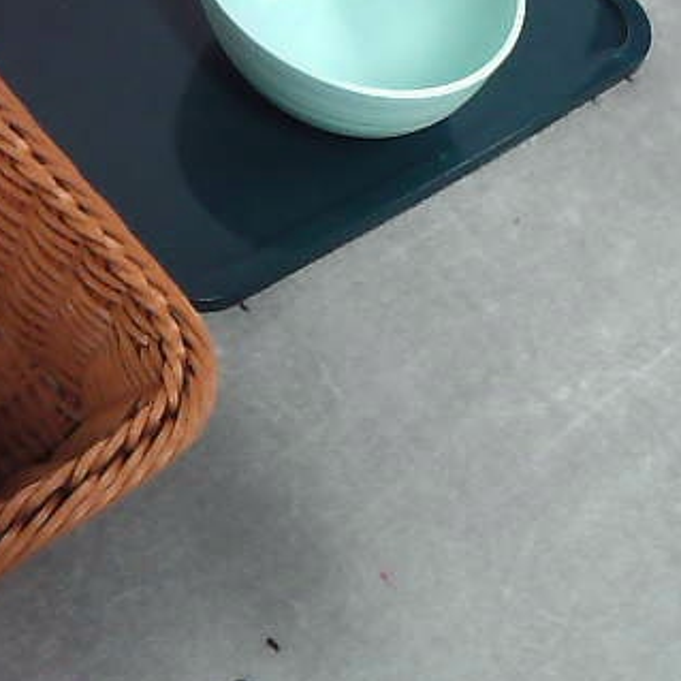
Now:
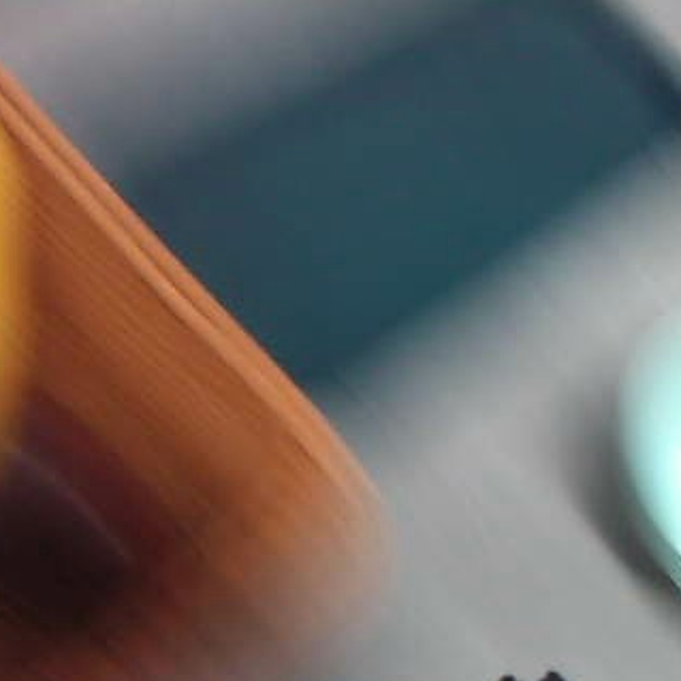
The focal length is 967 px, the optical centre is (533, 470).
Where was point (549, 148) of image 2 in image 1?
out of view
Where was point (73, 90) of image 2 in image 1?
out of view
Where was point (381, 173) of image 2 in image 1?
out of view
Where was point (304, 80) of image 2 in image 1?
out of view
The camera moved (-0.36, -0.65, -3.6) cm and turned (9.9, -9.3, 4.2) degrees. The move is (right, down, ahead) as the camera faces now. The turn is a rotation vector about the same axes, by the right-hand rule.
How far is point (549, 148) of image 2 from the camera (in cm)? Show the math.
Same point in image 1: out of view, so can't triangulate
Depth ≈ 50.5 cm
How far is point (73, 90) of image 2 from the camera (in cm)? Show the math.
Same point in image 1: out of view, so can't triangulate
Depth ≈ 46.0 cm
